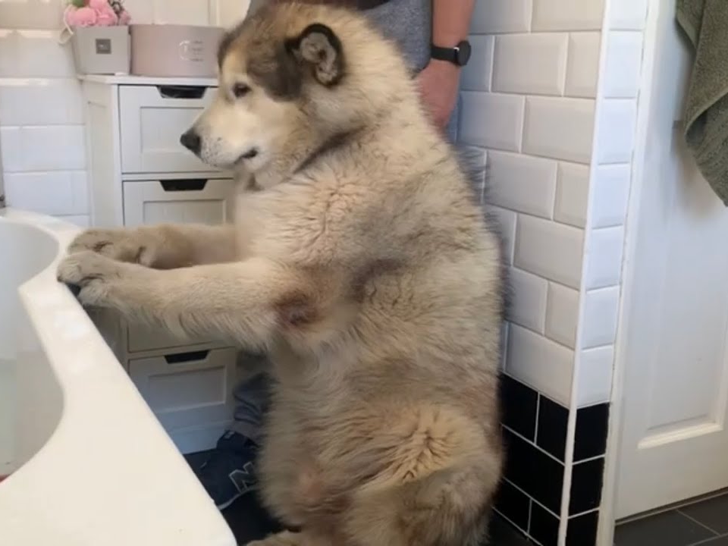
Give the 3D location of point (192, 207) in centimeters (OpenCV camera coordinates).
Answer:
(-44, -17, 209)

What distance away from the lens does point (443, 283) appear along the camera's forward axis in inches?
58.1

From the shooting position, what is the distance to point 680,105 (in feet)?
5.69

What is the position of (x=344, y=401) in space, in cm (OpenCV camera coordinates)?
(-4, 24, 151)

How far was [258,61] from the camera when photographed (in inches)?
57.0

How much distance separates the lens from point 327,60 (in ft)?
4.63

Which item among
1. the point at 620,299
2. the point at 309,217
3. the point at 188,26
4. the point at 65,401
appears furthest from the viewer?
the point at 188,26

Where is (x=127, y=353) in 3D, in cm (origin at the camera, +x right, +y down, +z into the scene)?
(-60, 20, 203)

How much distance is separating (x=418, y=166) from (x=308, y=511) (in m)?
0.69

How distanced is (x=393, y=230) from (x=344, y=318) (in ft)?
0.58

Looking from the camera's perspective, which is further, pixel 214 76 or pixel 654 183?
pixel 214 76

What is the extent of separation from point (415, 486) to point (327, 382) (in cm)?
26

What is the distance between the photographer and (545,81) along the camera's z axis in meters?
1.66

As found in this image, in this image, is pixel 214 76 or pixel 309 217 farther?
pixel 214 76

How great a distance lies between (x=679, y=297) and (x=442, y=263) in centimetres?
71

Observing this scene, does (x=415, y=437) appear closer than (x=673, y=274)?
Yes

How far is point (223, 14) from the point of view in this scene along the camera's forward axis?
2.42 meters

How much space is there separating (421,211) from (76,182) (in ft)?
4.29

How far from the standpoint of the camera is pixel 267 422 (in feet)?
5.67

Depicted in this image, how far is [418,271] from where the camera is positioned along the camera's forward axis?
1458mm

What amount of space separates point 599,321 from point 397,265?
484 mm

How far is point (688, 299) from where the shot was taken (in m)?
1.89

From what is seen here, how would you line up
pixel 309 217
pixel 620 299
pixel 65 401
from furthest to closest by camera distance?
pixel 620 299 > pixel 309 217 > pixel 65 401
